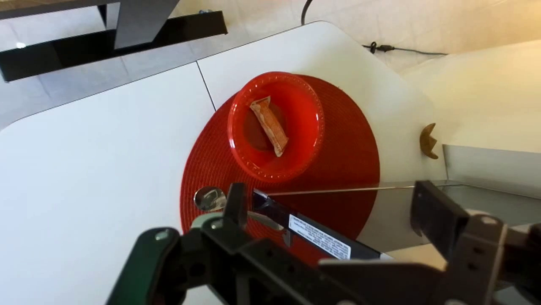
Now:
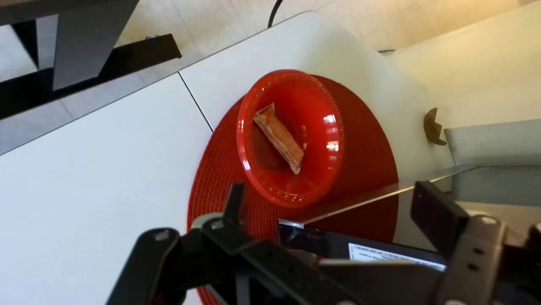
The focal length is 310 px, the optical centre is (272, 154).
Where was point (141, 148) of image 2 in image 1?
[159, 114]
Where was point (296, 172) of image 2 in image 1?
[279, 155]
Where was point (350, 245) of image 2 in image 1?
[290, 215]
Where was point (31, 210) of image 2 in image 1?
[79, 143]
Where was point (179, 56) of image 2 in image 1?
[225, 32]
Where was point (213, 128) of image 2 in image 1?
[216, 108]
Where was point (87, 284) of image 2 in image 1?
[108, 200]
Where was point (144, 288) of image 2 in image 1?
on the gripper
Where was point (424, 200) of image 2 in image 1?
on the gripper
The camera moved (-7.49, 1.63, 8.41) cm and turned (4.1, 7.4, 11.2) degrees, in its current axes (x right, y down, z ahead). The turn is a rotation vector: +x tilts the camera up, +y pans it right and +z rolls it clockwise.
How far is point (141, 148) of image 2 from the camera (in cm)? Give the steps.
In image 1: (159, 114)
Lens distortion: small
Corrected for the turn = (159, 114) rotated by (-4.1, -7.4, -11.2) degrees = (108, 163)
Parallax in x = 108 - 141 = -33 px
Pixels from centre = 108 - 272 = -164 px
Depth = (focal length * move right - pixels from centre * move ahead) / parallax = (310 * (-7.49) - (-164) * 8.41) / (-33) = (-2321.9 - (-1379.24)) / (-33) = -942.66 / (-33) = 28.6 cm
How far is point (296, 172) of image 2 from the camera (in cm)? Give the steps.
In image 1: (279, 155)
Lens distortion: small
Corrected for the turn = (279, 155) rotated by (-4.1, -7.4, -11.2) degrees = (241, 180)
Parallax in x = 241 - 296 = -55 px
Pixels from centre = 241 - 272 = -31 px
Depth = (focal length * move right - pixels from centre * move ahead) / parallax = (310 * (-7.49) - (-31) * 8.41) / (-55) = (-2321.9 - (-260.71)) / (-55) = -2061.19 / (-55) = 37.5 cm
